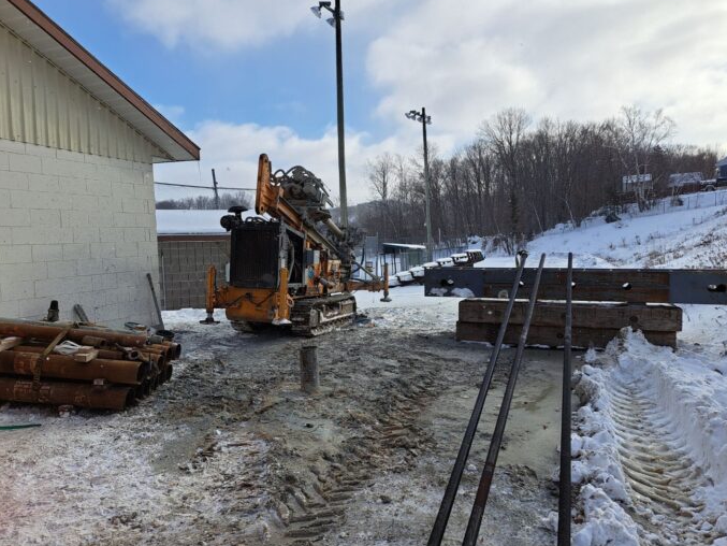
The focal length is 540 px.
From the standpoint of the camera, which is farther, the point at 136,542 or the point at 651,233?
the point at 651,233

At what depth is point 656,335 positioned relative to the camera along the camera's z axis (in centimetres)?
818

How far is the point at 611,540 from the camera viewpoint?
2.96 metres

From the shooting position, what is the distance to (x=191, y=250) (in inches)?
612

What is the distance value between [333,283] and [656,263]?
47.5ft

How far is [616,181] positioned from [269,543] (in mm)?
51545

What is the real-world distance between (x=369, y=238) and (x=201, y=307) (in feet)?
49.5

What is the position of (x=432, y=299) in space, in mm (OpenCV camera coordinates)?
(2073, 792, 16175)

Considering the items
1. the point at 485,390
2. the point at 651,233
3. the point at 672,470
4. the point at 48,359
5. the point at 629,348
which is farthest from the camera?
the point at 651,233

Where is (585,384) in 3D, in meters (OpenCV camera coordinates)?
(2.46, 1.23, 5.91)

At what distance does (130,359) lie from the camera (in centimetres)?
583

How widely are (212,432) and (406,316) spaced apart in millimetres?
8454

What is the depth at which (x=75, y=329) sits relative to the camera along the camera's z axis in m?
6.18

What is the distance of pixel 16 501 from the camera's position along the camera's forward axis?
3.81 meters

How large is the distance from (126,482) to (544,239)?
140 ft

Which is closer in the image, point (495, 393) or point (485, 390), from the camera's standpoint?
point (485, 390)

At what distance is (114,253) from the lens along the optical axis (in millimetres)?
9857

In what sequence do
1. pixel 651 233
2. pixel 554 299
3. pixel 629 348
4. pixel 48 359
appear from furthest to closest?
pixel 651 233 > pixel 554 299 > pixel 629 348 > pixel 48 359

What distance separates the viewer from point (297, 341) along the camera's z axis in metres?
10.4

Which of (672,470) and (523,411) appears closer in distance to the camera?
(672,470)

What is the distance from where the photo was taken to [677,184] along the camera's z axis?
52269 millimetres

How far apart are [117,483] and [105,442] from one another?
96cm

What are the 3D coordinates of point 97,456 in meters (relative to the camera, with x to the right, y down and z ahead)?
(-2.27, 1.56, 4.64)
